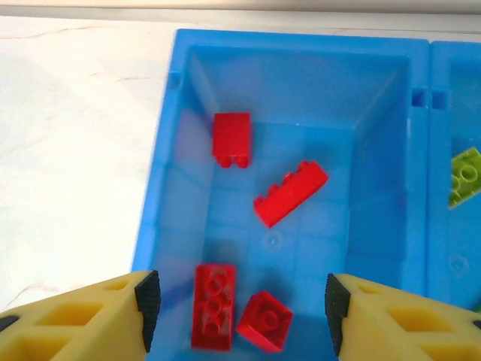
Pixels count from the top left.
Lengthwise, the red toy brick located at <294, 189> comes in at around 0.06 metres.
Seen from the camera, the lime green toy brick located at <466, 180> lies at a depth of 0.23 metres.
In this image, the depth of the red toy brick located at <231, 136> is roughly 0.25 metres.
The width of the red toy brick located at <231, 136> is 0.03 metres.
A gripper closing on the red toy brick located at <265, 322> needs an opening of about 0.04 metres.
